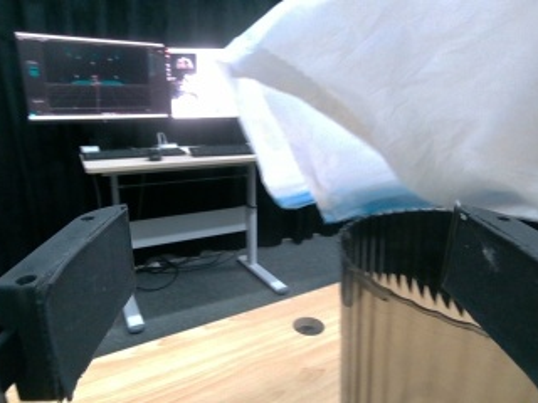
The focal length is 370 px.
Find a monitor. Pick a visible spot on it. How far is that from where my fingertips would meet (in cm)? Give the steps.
Where the fingertips would meet: pixel (286, 223), depth ≈ 11.2 cm
Monitor: pixel (94, 79), depth ≈ 158.7 cm
Forward = object depth - fingertip depth = 158.7 - 11.2 = 147.5 cm
Right of the fingertips ≈ -69.7 cm
Down from the fingertips ≈ -54.4 cm
Straight-line distance = √(forward² + right² + down²) = √(147.5² + (-69.7)² + (-54.4)²) = 172.0 cm
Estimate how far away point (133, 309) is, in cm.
165.3
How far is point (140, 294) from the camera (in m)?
1.827
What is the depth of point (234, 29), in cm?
203.3
